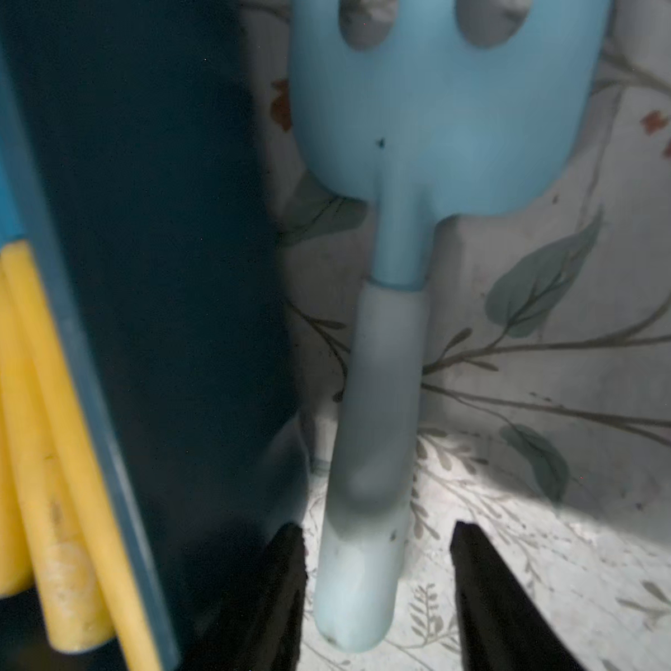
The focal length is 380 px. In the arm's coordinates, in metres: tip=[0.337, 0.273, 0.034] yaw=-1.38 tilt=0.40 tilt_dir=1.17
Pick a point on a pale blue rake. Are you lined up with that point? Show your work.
Pale blue rake: pixel (386, 407)
Spot straight below the gripper: (396, 526)
Error right in the picture ≈ -0.003 m
Error up in the picture ≈ 0.033 m
Picture right, in the arm's axes = (cos(yaw), sin(yaw)) = (cos(-1.38), sin(-1.38)) = (0.190, -0.982)
Picture up, in the arm's axes = (-sin(yaw), cos(yaw)) = (0.982, 0.190)
Move = error right · picture right + error up · picture up = -0.003 · (0.190, -0.982) + 0.033 · (0.982, 0.190) = (0.032, 0.009) m
Goal = tip + move = (0.337, 0.273) + (0.032, 0.009) = (0.369, 0.282) m
Length of the move = √(0.032² + 0.009²) = 0.033 m
Lined up (within 0.02 m)? 0.033 ≥ 0.02, so no
